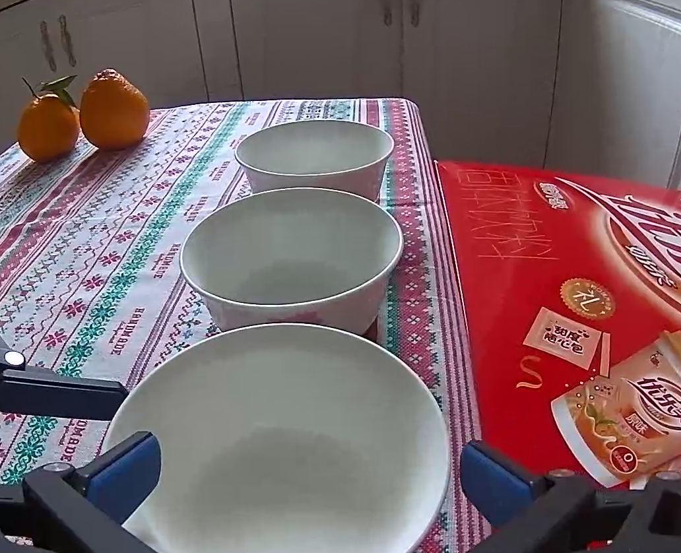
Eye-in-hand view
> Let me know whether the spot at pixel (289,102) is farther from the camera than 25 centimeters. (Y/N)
Y
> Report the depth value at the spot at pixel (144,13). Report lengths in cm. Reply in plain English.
The depth at the spot at pixel (144,13) is 97.6 centimeters.
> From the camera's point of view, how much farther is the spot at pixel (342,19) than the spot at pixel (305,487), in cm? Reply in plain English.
The camera's distance to the spot at pixel (342,19) is greater than its distance to the spot at pixel (305,487) by 85.3 centimeters.
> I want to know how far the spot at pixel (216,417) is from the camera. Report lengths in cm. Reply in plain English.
The camera is separated from the spot at pixel (216,417) by 16.0 centimeters.
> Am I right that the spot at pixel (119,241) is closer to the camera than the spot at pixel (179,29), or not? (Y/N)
Y
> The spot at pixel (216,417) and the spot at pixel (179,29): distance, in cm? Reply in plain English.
The Euclidean distance from the spot at pixel (216,417) to the spot at pixel (179,29) measures 110.7 centimeters.
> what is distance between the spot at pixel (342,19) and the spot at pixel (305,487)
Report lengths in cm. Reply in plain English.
The direct distance between the spot at pixel (342,19) and the spot at pixel (305,487) works out to 107.4 centimeters.
